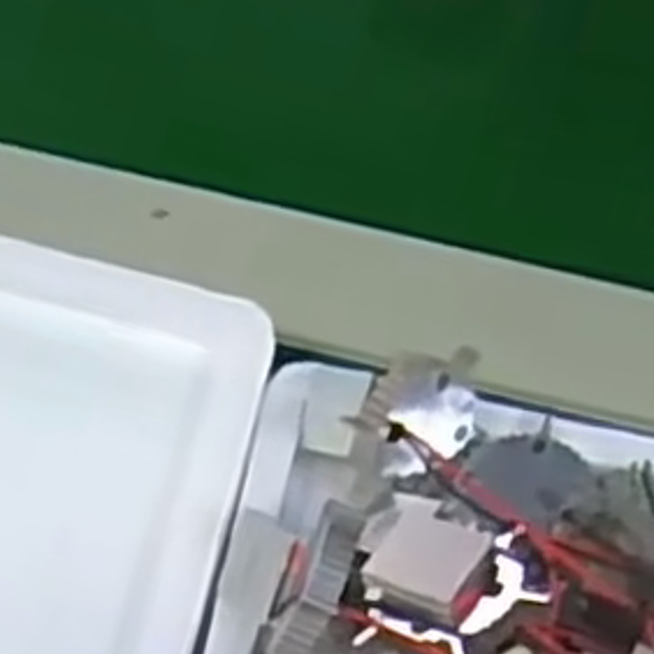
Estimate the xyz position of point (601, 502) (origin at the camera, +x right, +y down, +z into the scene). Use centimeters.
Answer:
(5.9, 3.8, 32.5)

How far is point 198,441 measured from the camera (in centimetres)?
34.8

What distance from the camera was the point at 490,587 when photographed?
301 mm

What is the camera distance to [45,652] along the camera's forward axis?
1.063 feet

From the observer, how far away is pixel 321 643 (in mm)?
305

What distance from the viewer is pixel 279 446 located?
34.8 centimetres

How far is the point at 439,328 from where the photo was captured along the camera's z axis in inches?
15.43

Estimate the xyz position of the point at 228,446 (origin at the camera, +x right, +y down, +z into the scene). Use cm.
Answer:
(-2.3, 2.8, 34.6)

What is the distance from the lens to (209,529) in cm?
33.3

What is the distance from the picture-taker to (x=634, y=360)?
1.300 feet

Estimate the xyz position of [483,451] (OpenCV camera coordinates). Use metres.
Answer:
(0.036, 0.029, 0.349)

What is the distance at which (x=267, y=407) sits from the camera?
352mm
